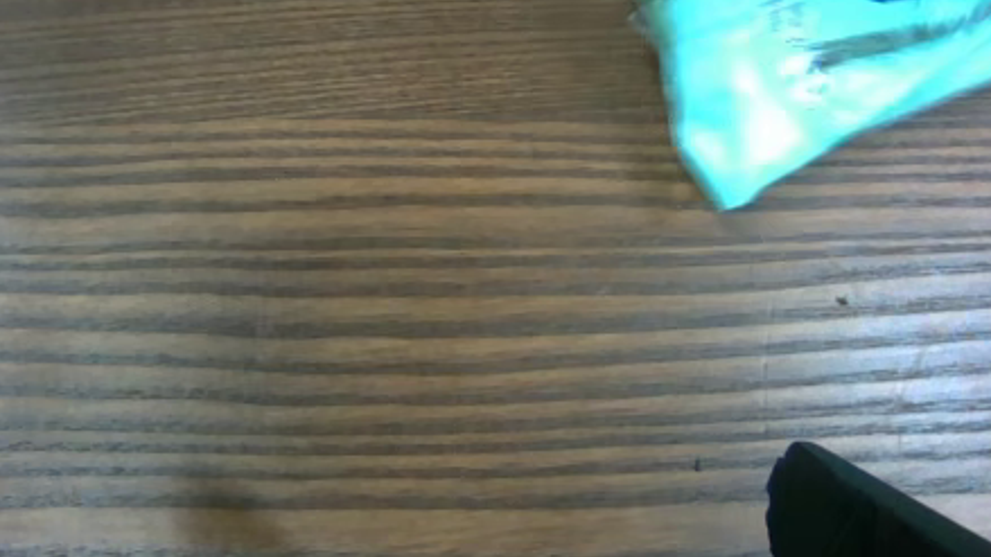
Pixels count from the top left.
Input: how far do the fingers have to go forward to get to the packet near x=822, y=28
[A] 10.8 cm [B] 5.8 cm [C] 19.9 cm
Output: [A]
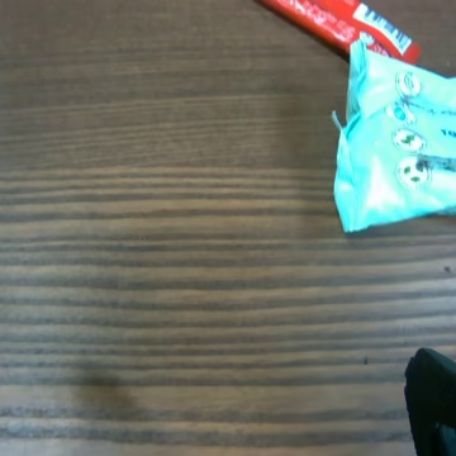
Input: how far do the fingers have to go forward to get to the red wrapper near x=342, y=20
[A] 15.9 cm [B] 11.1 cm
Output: [A]
